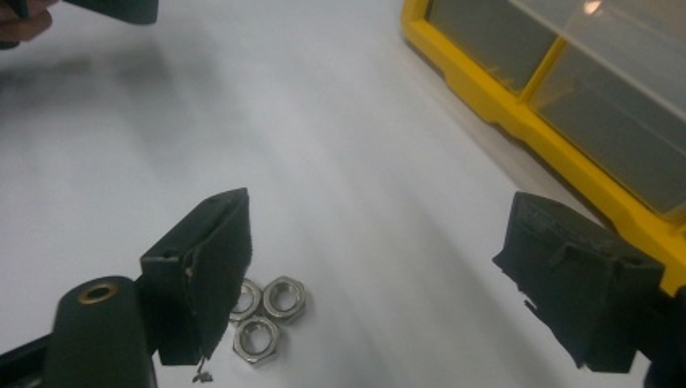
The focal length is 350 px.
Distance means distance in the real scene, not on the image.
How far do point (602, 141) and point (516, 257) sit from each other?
0.592 feet

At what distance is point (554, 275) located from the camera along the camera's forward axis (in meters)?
0.077

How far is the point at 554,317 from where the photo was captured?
0.077 m

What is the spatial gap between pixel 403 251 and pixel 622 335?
0.473ft

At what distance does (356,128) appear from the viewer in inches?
10.43

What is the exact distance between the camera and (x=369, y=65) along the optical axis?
0.310 metres

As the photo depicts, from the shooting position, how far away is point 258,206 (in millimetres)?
220

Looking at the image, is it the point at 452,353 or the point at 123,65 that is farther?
the point at 123,65

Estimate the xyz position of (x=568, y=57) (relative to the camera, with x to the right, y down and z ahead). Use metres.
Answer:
(0.139, -0.083, 0.214)

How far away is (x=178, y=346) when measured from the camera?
7.0 cm

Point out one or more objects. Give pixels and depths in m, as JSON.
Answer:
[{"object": "nuts", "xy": [280, 311], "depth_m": 0.177}]

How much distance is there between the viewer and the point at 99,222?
0.675 ft

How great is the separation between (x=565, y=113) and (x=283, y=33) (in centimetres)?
24.5

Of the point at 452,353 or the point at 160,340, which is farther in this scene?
the point at 452,353

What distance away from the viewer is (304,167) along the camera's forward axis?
0.790 ft

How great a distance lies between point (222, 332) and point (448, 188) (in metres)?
0.192

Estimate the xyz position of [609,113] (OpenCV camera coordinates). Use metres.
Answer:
(0.158, -0.047, 0.207)

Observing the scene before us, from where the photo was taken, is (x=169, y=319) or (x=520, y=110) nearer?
(x=169, y=319)
